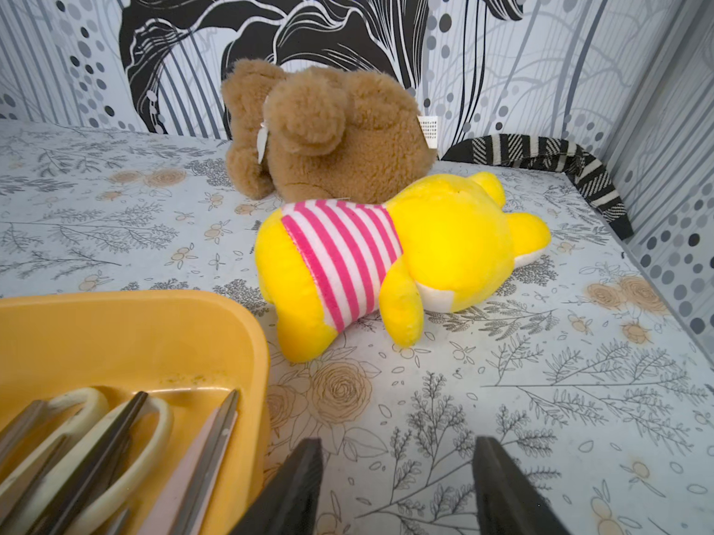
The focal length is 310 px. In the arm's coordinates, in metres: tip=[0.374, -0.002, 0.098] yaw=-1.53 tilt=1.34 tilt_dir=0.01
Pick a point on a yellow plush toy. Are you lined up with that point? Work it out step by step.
Yellow plush toy: at (438, 240)
Spot straight below the gripper: (383, 532)
Gap right in the picture: about 0.024 m
Gap up in the picture: about 0.119 m
Picture right, in the arm's axes = (cos(yaw), sin(yaw)) = (cos(-1.53), sin(-1.53)) = (0.041, -0.999)
Picture up, in the arm's axes = (-sin(yaw), cos(yaw)) = (0.999, 0.041)
Move = gap right * picture right + gap up * picture up = 0.024 * (0.041, -0.999) + 0.119 * (0.999, 0.041) = (0.120, -0.019) m
New position = tip + move = (0.374, -0.002) + (0.120, -0.019) = (0.494, -0.021) m
Length of the move = sqrt(0.120^2 + (-0.019)^2) = 0.121 m
Lined up (within 0.02 m)? 0.121 >= 0.02, so no
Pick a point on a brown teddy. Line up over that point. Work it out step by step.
Brown teddy: at (333, 134)
Spot straight below the gripper: (383, 532)
Gap right in the picture: about -0.050 m
Gap up in the picture: about 0.192 m
Picture right, in the arm's axes = (cos(yaw), sin(yaw)) = (cos(-1.53), sin(-1.53)) = (0.041, -0.999)
Picture up, in the arm's axes = (-sin(yaw), cos(yaw)) = (0.999, 0.041)
Move = gap right * picture right + gap up * picture up = -0.050 * (0.041, -0.999) + 0.192 * (0.999, 0.041) = (0.190, 0.058) m
New position = tip + move = (0.374, -0.002) + (0.190, 0.058) = (0.564, 0.056) m
Length of the move = sqrt(0.190^2 + 0.058^2) = 0.199 m
Lined up already (within 0.02 m)? 0.199 >= 0.02, so no
